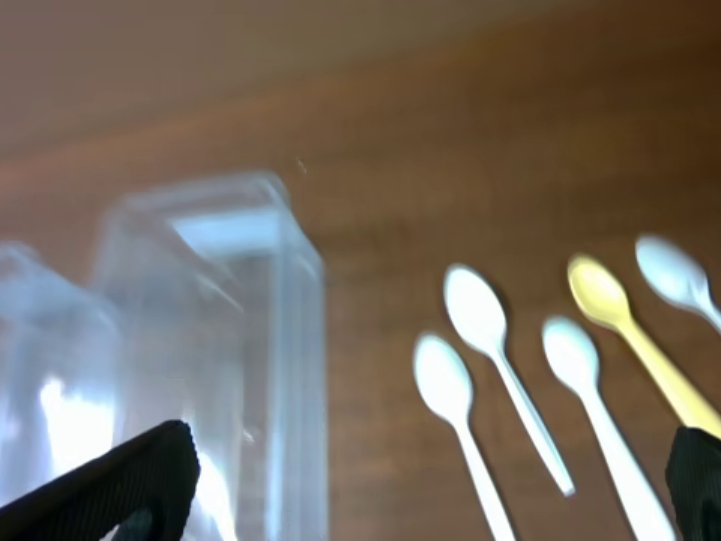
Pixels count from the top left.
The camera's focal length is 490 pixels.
Which is nearer to the fingers' tips: the container located at column 206, row 277 or the spoon located at column 673, row 275?
spoon
